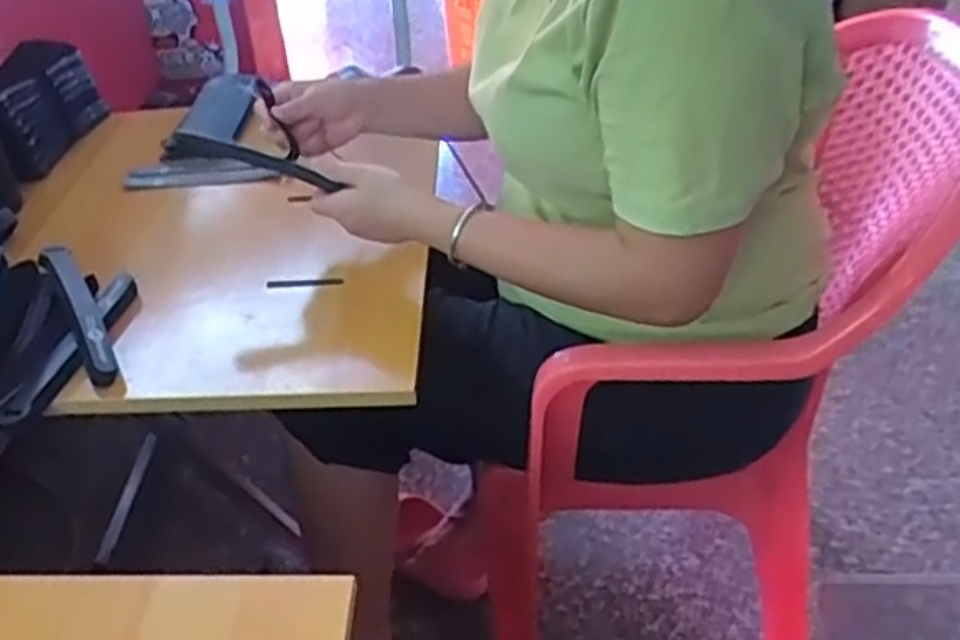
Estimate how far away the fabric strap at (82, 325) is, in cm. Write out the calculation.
Edge pixels: (52, 246), (112, 384)
Actual size ≈ 13.4 cm
Size in the image = √((112 - 52)² + (384 - 246)²) = 150 px
Focal length ≈ 890 px
Depth = focal length · actual size / size in the image = 890 · 13.4 / 150 = 79.5 cm
